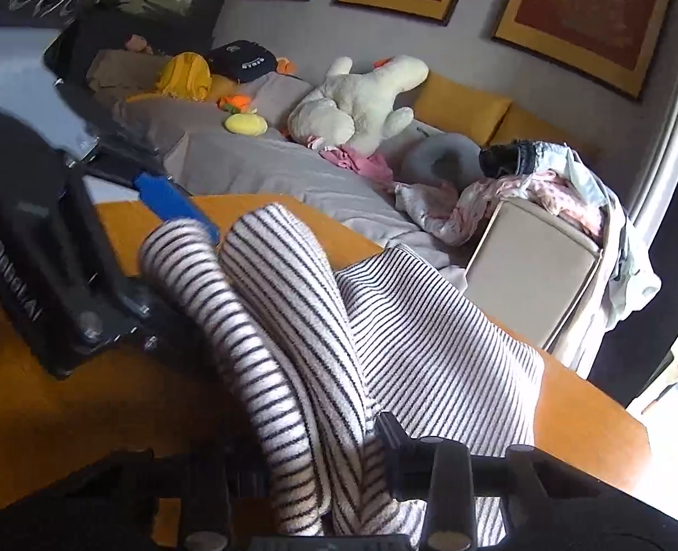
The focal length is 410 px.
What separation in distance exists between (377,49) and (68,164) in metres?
2.05

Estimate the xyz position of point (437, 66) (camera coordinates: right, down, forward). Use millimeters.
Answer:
(445, -961, 1676)

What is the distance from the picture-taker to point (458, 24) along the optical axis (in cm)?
158.7

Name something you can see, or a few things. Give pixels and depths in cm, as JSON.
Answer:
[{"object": "cream plush toy", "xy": [356, 104], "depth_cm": 153.7}, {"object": "striped garment", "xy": [301, 347], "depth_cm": 12.4}]

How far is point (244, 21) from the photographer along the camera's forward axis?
232.6 centimetres

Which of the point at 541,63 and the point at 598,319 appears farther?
the point at 541,63

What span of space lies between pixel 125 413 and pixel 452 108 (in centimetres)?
168.1

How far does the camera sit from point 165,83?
1.77 m

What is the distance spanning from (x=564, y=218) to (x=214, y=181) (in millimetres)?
1043

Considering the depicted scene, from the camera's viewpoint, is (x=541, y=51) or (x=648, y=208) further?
(x=541, y=51)

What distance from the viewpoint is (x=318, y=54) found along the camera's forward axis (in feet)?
6.63

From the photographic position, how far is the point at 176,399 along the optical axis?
191 mm

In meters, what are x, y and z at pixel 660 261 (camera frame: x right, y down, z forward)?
(0.967, -0.076, 0.966)

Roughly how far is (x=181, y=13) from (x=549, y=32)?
233.9cm

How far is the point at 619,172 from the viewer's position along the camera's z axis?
1284 mm

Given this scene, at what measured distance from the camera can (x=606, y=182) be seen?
131.7 centimetres

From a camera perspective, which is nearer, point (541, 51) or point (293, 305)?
point (293, 305)

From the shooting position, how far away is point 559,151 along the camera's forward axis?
764 millimetres
